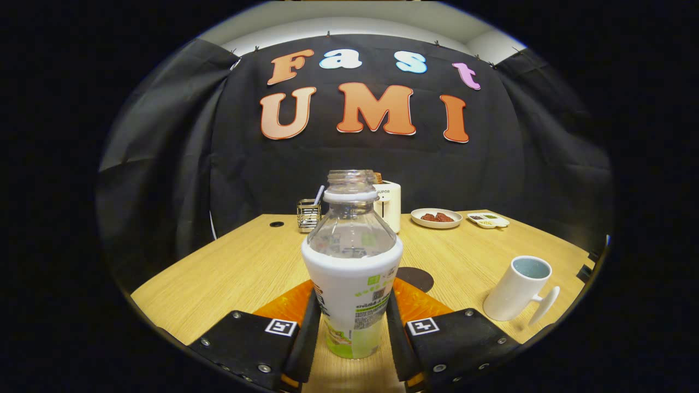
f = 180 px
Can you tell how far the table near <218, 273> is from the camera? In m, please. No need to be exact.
0.25
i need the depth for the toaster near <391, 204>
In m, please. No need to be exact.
0.46
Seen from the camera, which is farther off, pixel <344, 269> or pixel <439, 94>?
pixel <439, 94>
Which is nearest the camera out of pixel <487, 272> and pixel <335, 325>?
pixel <335, 325>
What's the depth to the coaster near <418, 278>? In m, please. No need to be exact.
0.27
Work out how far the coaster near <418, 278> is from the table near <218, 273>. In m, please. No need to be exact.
0.37
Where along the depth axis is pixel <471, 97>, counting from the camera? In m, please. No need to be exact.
0.68
